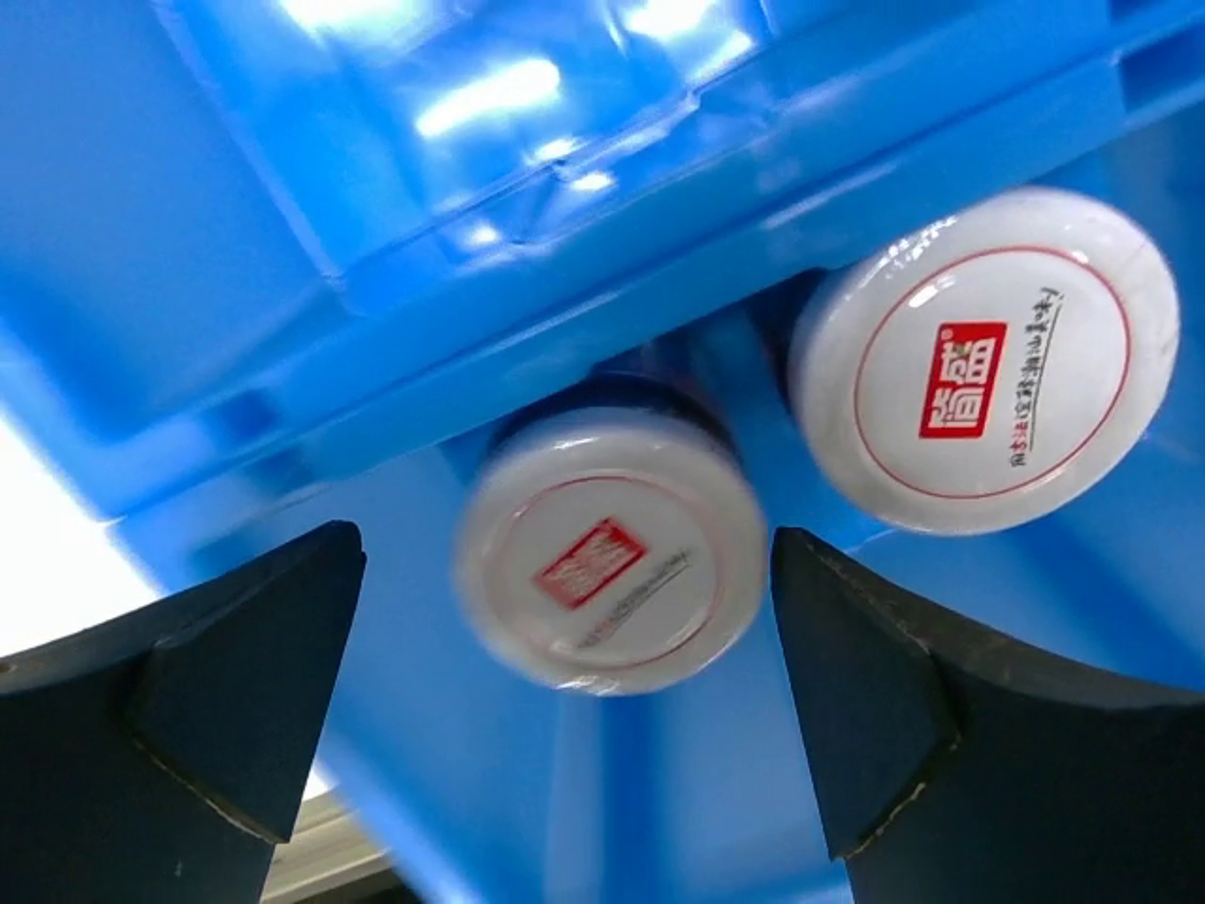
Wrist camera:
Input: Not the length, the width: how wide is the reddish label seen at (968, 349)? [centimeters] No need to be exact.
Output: About 1 cm across.
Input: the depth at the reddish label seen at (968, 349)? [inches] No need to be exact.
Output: Roughly 5 in from the viewpoint.
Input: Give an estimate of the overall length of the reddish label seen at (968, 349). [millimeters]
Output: My estimate is 20 mm.
